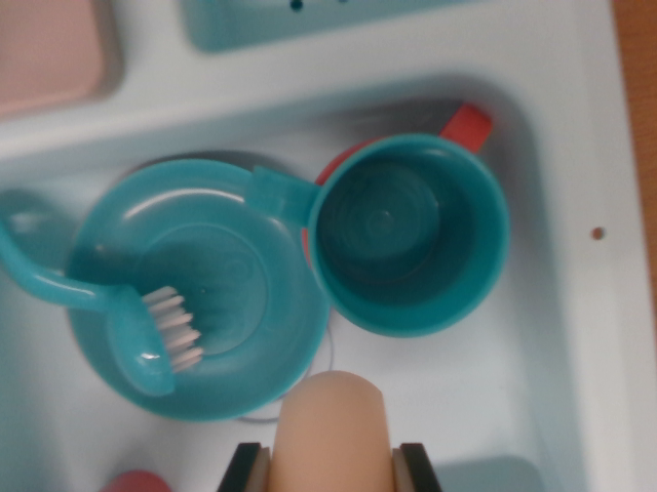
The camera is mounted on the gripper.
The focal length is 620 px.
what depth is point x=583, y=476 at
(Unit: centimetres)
roughly 19.6 cm
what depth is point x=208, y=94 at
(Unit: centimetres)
roughly 17.7 cm
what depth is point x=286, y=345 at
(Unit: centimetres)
roughly 23.6 cm
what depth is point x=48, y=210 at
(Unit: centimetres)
roughly 24.0 cm
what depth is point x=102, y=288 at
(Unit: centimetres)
roughly 22.0 cm
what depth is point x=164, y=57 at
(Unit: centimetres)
roughly 17.5 cm
